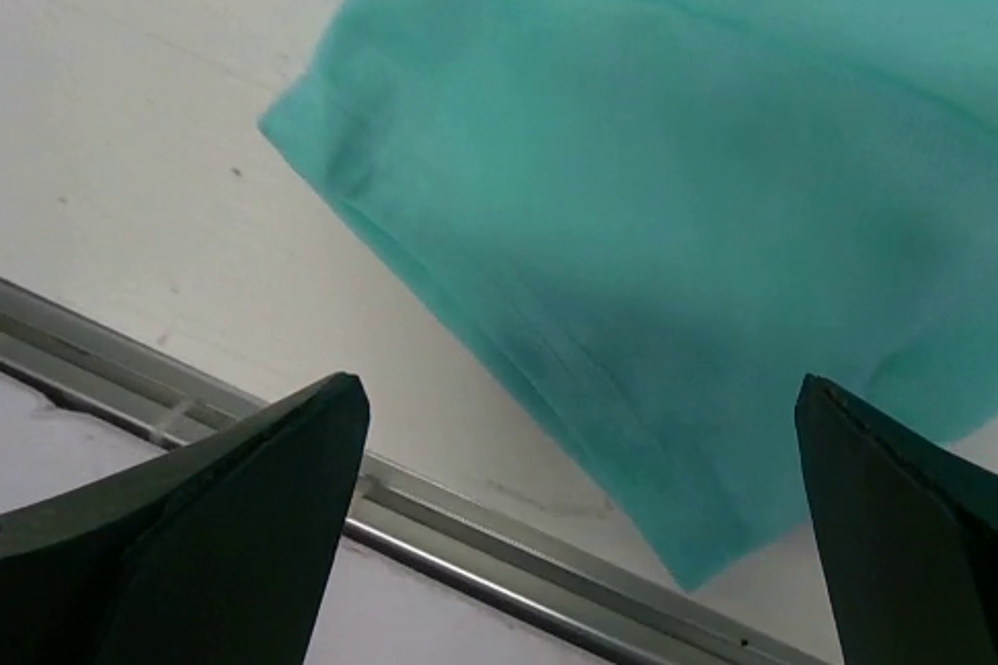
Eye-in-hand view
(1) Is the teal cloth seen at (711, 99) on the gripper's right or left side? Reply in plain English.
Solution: Right, that's it.
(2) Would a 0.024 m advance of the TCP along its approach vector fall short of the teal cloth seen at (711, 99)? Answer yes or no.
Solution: Yes
